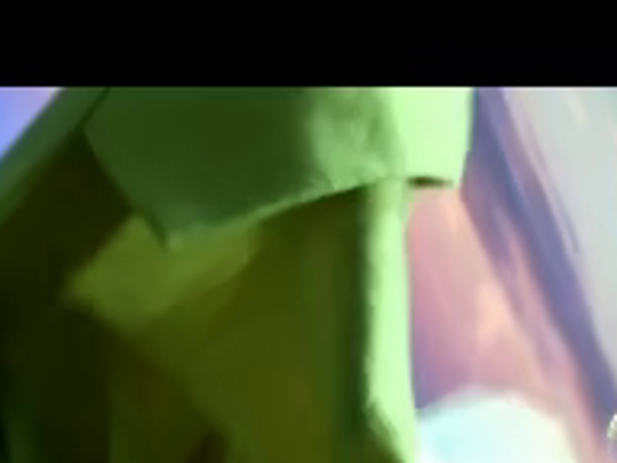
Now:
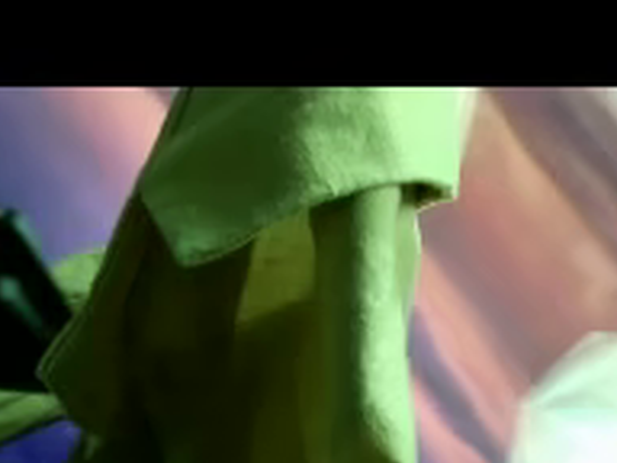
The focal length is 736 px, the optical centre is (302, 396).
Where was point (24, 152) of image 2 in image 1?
out of view
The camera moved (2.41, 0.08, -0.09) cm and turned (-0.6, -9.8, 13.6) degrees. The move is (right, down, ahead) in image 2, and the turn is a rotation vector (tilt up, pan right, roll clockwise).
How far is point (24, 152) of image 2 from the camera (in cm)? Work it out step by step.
Match in image 1: out of view, so can't triangulate
Depth by eye: about 51.3 cm
